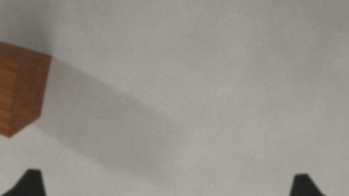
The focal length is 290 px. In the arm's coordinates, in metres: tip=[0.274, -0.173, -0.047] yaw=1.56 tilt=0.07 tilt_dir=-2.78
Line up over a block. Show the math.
Block: at (0, 86)
Spot straight below the gripper: (170, 144)
Offset right in the image ≈ -0.069 m
Offset up in the image ≈ 0.035 m
Image right, in the arm's axes = (cos(yaw), sin(yaw)) = (cos(1.56), sin(1.56)) = (0.011, 1.000)
Image up, in the arm's axes = (-sin(yaw), cos(yaw)) = (-1.000, 0.011)
Move = offset right × image right + offset up × image up = -0.069 × (0.011, 1.000) + 0.035 × (-1.000, 0.011) = (-0.036, -0.069) m
New position = tip + move = (0.274, -0.173) + (-0.036, -0.069) = (0.238, -0.242) m
Distance to move = √((-0.036)² + (-0.069)²) = 0.078 m
Lined up before the move (within 0.02 m)? 0.078 ≥ 0.02, so no
